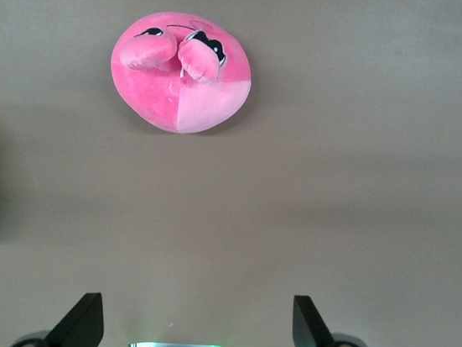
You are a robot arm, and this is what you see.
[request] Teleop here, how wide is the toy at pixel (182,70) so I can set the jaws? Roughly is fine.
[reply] 17 cm
